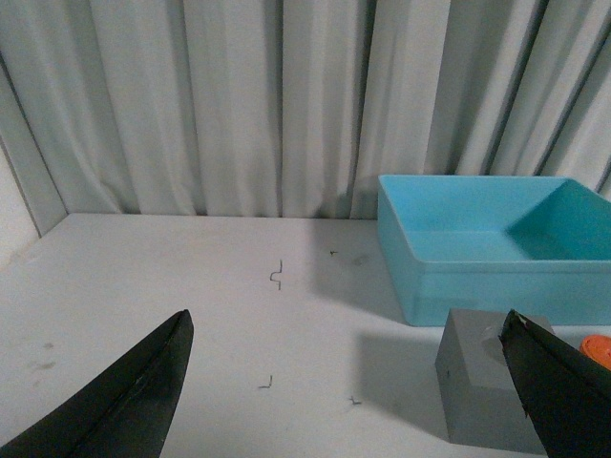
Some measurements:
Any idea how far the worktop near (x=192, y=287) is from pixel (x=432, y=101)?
around 42.9 cm
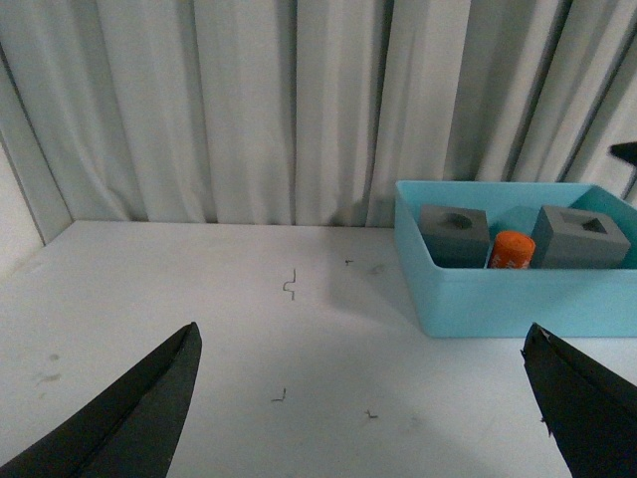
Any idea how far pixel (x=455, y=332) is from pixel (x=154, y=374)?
around 42.7 cm
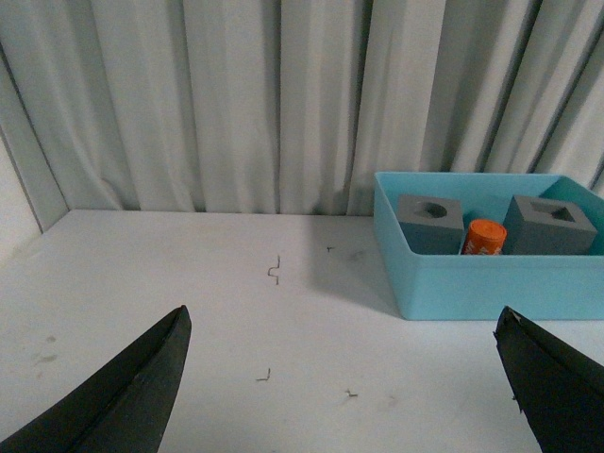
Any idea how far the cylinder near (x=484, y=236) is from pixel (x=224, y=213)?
around 42.7 cm
